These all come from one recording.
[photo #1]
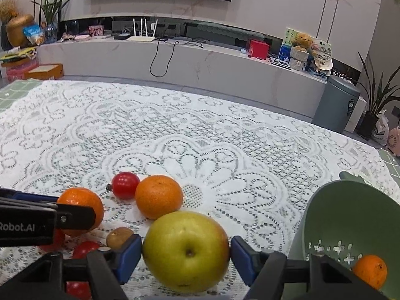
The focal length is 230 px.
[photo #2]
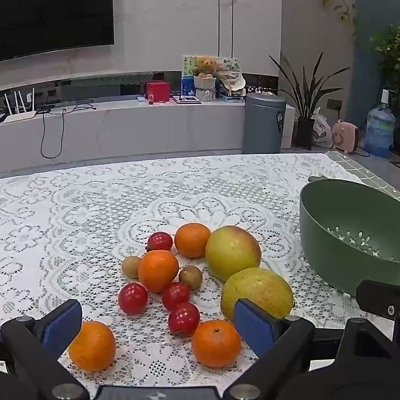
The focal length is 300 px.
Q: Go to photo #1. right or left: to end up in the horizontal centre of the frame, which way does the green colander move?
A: left
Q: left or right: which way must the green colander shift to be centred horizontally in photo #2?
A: left
